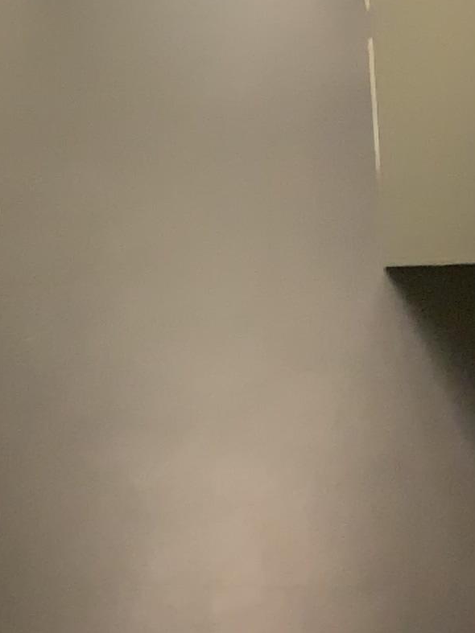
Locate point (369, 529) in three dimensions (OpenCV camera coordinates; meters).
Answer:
(0.19, 0.31, 1.97)

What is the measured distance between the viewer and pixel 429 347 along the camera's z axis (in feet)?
7.65

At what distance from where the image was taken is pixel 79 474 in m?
2.12

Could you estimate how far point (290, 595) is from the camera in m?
1.88

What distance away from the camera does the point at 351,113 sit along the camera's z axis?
10.0 ft

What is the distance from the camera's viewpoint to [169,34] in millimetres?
3512

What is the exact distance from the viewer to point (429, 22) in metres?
2.22

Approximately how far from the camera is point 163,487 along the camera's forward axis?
2.08 meters

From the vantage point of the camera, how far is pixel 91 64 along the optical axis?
134 inches

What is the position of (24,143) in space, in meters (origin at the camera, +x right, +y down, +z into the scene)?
(-0.51, -0.42, 3.07)

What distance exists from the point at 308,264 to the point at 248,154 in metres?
0.46

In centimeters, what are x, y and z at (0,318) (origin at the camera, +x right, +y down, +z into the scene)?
(-46, 0, 249)

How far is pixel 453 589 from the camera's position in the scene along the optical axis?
6.11 ft
